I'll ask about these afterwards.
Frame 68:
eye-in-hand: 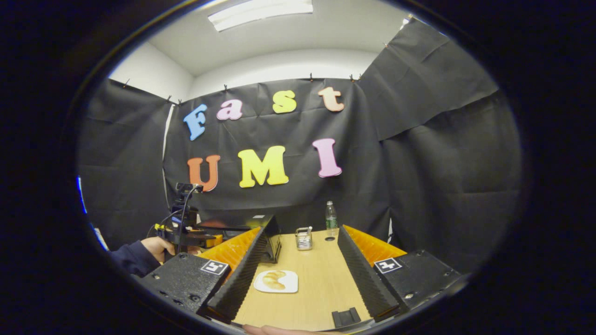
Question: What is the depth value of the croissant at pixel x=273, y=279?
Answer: It's roughly 34.7 cm from the lens.

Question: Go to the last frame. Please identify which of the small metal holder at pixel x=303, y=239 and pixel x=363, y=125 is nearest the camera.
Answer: The small metal holder at pixel x=303, y=239, it seems.

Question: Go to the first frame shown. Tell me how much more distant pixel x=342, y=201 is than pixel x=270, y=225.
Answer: Around 38.9 cm deeper.

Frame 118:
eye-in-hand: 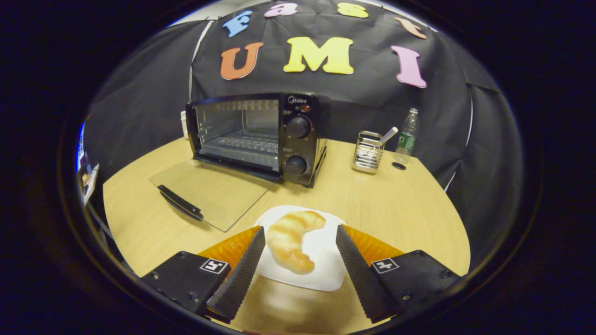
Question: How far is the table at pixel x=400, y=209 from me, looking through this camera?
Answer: The table at pixel x=400, y=209 sits about 23.7 cm away.

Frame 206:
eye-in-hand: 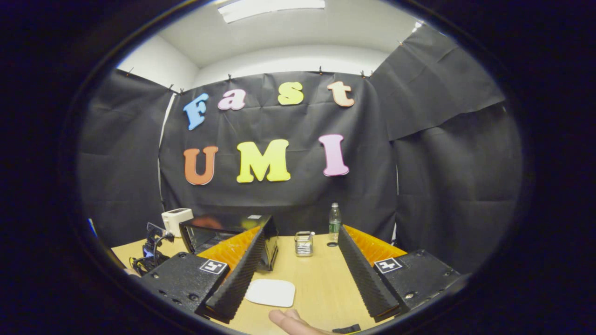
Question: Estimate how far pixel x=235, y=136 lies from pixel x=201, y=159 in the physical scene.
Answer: It comes to 30.9 cm.

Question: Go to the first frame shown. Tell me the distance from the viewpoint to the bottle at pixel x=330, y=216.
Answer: Depth: 73.2 cm.

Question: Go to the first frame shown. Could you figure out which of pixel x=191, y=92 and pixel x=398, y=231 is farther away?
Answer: Pixel x=191, y=92 lies farther out.

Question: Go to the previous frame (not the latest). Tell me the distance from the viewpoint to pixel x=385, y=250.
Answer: The camera is 8.4 cm from pixel x=385, y=250.

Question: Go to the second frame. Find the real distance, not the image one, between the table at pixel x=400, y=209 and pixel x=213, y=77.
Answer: I get 117.3 cm.

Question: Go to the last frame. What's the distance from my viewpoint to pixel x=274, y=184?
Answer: Maybe 90.3 cm.

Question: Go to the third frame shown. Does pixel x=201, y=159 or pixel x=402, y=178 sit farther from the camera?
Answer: The farther one is pixel x=201, y=159.

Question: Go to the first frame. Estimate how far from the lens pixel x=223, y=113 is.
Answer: I'd say 108.4 cm.

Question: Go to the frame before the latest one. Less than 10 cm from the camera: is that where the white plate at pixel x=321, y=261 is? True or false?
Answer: False

